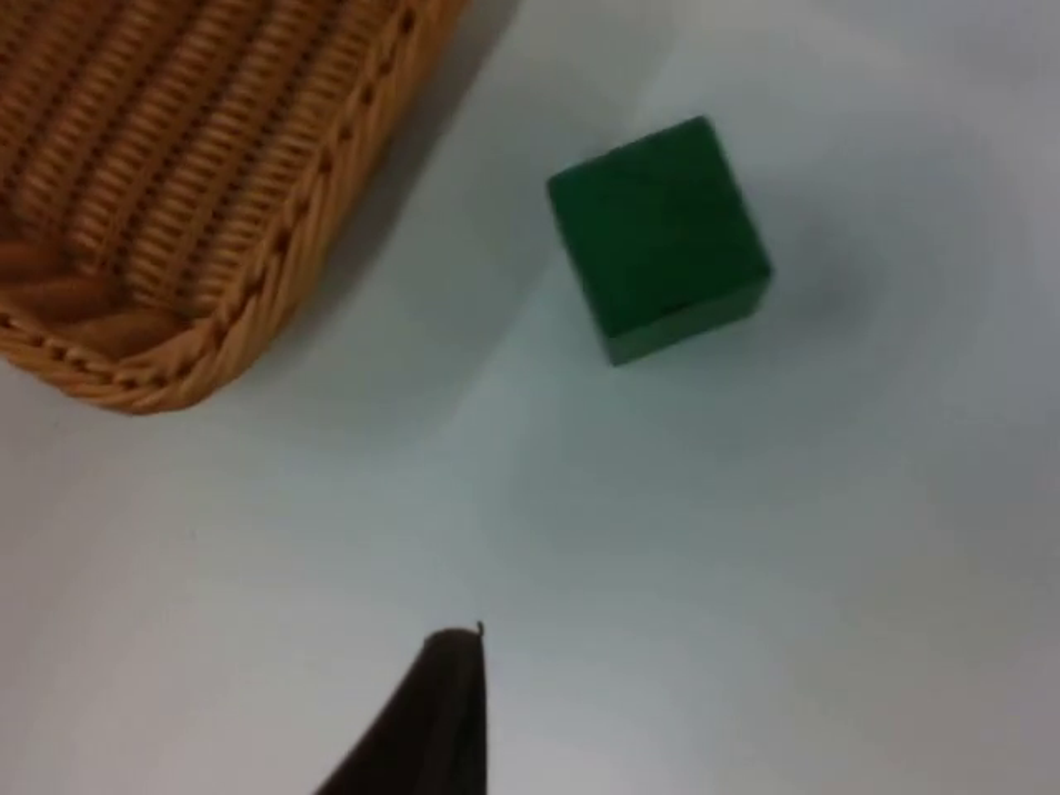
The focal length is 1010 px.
Q1. Any idea how wide the green cube is?
a) 4.8 centimeters
b) 2.3 centimeters
c) 1.1 centimeters
A1. a

